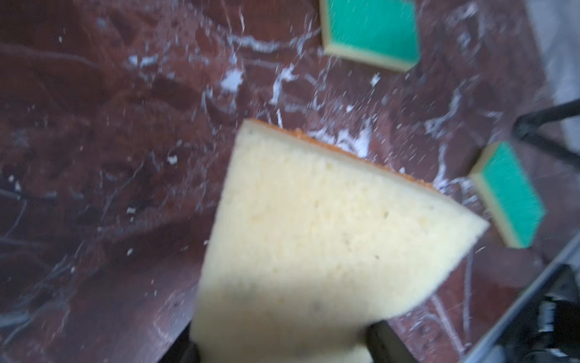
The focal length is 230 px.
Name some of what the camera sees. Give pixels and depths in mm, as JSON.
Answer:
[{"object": "orange rectangular sponge", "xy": [316, 237], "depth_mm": 55}]

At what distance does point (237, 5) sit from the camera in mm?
201

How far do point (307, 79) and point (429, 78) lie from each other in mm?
177

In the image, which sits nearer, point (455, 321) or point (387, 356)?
point (387, 356)

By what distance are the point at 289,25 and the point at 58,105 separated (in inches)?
7.55

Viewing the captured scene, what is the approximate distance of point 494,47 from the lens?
0.36 meters

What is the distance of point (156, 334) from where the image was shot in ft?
0.52

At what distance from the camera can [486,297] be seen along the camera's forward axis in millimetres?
296

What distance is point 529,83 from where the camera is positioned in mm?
390

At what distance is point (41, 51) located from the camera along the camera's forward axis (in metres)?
0.15

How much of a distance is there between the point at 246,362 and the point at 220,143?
148 mm

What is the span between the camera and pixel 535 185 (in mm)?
367

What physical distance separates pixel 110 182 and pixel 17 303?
0.256 ft

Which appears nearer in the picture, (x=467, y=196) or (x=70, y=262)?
(x=70, y=262)

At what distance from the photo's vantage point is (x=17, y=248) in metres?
0.14

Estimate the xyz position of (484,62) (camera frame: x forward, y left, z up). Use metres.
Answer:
(0.343, -0.288, 0.166)

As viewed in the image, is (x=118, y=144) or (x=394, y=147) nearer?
(x=118, y=144)

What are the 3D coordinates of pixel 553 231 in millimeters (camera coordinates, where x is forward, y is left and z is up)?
(374, -417, -73)
